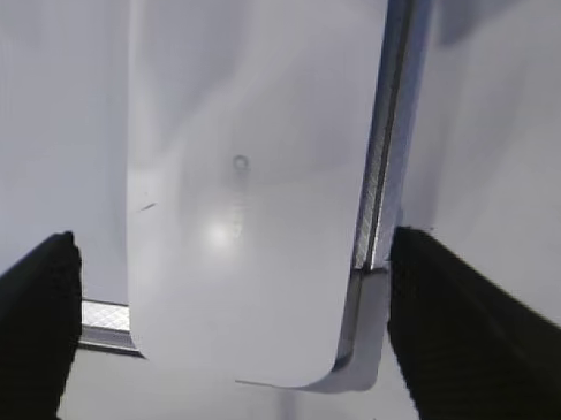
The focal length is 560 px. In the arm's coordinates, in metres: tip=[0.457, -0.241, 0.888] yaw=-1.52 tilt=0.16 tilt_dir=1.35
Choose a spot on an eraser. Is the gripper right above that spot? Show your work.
Eraser: at (252, 146)
Spot straight below the gripper: (246, 208)
Error right in the picture ≈ 0.001 m
Error up in the picture ≈ 0.017 m
Picture right, in the arm's axes = (cos(yaw), sin(yaw)) = (cos(-1.52), sin(-1.52)) = (0.051, -0.999)
Picture up, in the arm's axes = (-sin(yaw), cos(yaw)) = (0.999, 0.051)
Move = error right × picture right + error up × picture up = 0.001 × (0.051, -0.999) + 0.017 × (0.999, 0.051) = (0.017, 0.000) m
Target = tip + move = (0.457, -0.241) + (0.017, 0.000) = (0.474, -0.241) m
Distance to move = √(0.017² + 0.000²) = 0.017 m
Lined up (within 0.02 m)? 0.017 < 0.02, so yes
